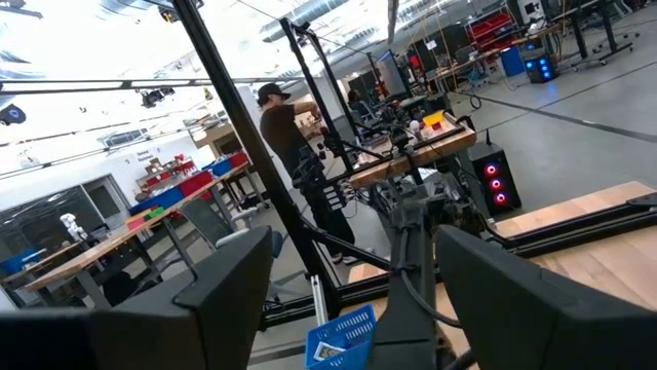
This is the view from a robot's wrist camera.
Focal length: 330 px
Give me the range from the camera to point column 425, row 157. (Unit: metres) Leave out the unit.
Answer:
1.91
Give me the direct distance from point column 510, row 206 to point column 312, row 265. (Unit: metres) Leave out the unit.
Answer:
2.16
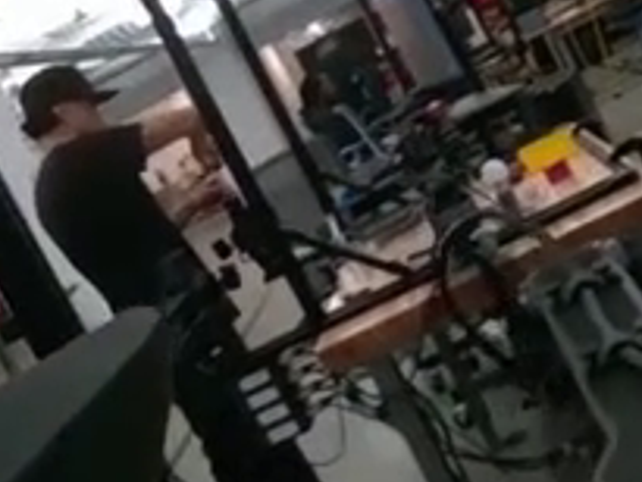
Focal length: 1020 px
Give me the range from the camera to point column 111, row 230. (Unit: metres) Leave out the unit.
Answer:
2.41
Give me the direct distance from point column 527, row 233 to point column 189, row 314. (Unit: metres) Leave out the unit.
Answer:
0.75
